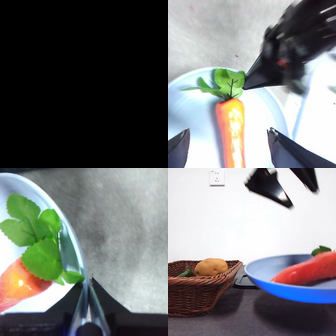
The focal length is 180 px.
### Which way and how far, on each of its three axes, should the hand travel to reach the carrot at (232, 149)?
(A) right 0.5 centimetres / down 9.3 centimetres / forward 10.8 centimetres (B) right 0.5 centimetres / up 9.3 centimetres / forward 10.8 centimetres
A

